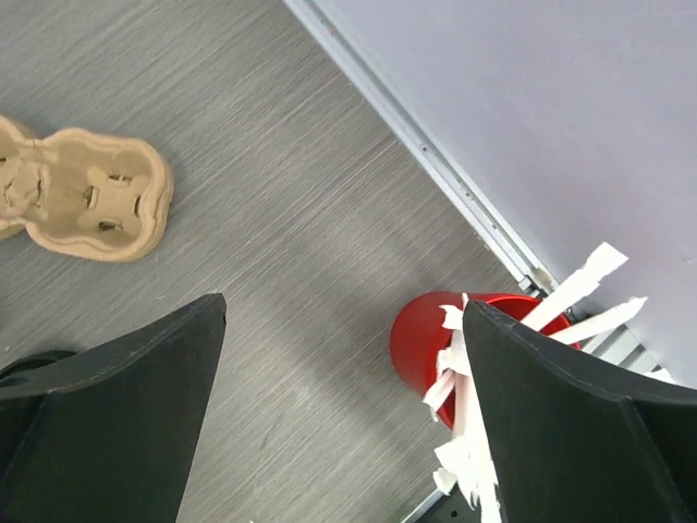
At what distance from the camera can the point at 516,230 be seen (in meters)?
0.493

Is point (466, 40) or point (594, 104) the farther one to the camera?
point (466, 40)

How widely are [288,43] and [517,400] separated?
43.3cm

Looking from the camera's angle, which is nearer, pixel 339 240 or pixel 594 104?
pixel 594 104

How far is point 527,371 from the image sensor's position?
3.81 inches

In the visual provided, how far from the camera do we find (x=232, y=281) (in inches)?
16.31

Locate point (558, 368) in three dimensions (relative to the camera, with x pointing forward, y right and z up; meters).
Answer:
(0.085, 0.042, -0.022)

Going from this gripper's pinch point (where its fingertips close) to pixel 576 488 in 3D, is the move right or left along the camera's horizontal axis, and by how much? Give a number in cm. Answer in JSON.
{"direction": "right", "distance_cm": 4.4}

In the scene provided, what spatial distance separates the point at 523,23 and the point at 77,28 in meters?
0.411

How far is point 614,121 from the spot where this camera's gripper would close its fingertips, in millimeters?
253

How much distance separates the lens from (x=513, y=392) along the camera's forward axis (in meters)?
0.106

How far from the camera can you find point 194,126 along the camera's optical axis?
16.55 inches

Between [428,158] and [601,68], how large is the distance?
0.235 m

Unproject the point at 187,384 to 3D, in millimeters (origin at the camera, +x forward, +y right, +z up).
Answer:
(117, -45, -34)

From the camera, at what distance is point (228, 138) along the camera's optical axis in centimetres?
42.3

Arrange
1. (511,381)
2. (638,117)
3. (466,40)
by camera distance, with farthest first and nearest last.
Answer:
1. (466,40)
2. (638,117)
3. (511,381)

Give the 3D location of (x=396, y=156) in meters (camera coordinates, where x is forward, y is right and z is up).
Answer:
(0.439, 0.048, 0.107)

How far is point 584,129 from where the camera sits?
1.016 feet

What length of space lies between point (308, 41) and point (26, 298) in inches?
14.58

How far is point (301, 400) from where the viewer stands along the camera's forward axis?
41.3 cm

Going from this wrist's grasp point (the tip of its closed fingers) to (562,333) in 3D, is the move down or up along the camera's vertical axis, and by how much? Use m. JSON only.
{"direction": "down", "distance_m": 0.028}

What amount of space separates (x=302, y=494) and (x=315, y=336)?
151 millimetres

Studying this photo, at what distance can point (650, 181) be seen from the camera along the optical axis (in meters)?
0.295

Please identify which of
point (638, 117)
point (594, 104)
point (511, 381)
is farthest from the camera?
point (594, 104)

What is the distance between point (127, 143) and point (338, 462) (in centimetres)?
34.4

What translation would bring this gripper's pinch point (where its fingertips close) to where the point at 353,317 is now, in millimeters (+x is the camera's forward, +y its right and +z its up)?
(274, 6, -38)

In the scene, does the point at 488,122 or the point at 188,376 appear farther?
the point at 488,122
